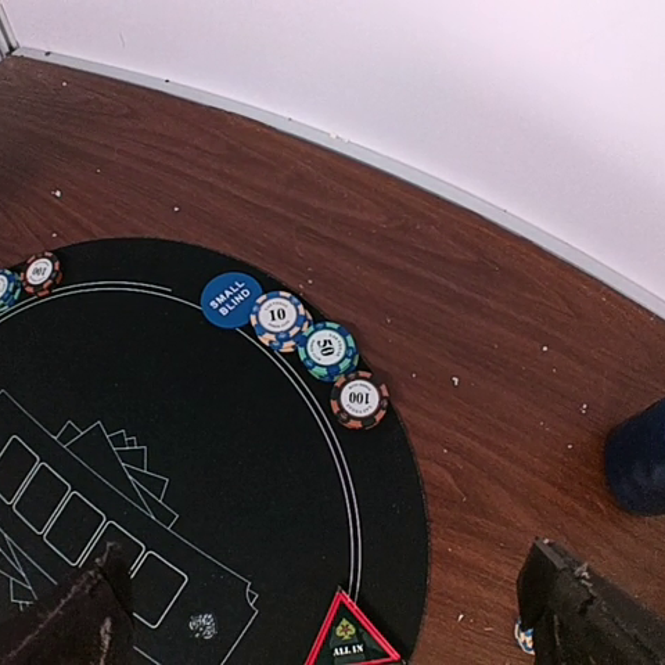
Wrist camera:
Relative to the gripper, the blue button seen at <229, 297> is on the left.
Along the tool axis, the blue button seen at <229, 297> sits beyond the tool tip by 27.4 cm.
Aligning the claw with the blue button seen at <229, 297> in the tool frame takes 7.6 cm to the left and 3.4 cm down.
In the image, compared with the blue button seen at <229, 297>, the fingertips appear lower.
